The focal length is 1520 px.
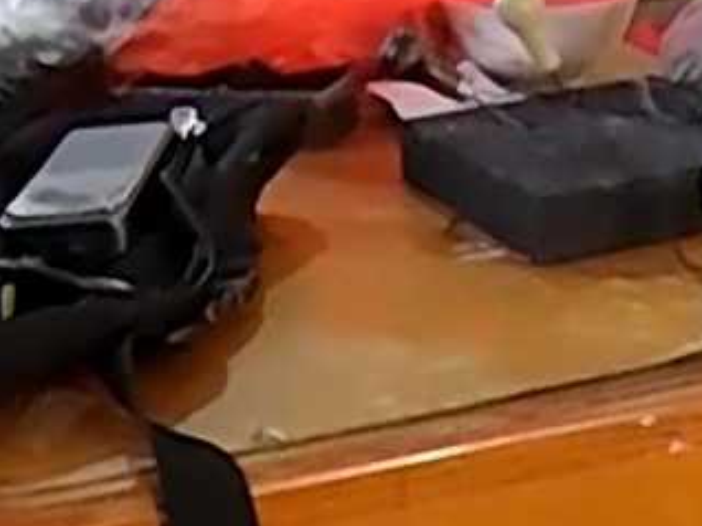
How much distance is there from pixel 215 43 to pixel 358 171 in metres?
0.16

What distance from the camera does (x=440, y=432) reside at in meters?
0.53

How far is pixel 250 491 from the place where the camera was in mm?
510

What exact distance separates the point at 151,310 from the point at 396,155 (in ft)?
0.84

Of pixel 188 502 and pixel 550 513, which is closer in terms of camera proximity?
pixel 188 502

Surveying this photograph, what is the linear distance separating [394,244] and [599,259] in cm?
11.3

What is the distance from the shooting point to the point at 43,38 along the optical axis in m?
0.89

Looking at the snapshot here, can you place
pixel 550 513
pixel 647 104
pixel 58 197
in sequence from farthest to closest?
pixel 647 104
pixel 58 197
pixel 550 513

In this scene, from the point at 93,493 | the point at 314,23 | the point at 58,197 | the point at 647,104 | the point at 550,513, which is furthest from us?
the point at 314,23

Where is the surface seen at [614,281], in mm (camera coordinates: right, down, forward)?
(105, 8, 611)

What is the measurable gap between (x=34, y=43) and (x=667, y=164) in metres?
0.41

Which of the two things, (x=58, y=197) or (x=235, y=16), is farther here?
(x=235, y=16)

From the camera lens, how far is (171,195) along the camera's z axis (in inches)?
24.65

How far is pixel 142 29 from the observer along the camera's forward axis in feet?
3.01

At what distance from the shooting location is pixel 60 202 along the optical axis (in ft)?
2.04

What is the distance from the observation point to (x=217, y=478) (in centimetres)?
50.8

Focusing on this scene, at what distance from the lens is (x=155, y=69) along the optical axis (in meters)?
0.91

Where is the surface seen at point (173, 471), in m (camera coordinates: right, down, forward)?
(-0.060, 0.071, 0.512)

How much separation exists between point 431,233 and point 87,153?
0.531ft

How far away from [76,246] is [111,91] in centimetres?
30.3

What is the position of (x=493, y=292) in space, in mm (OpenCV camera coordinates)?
(60, 13, 644)

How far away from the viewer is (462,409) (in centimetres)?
53.1

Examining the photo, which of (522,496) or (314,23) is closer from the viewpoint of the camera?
(522,496)
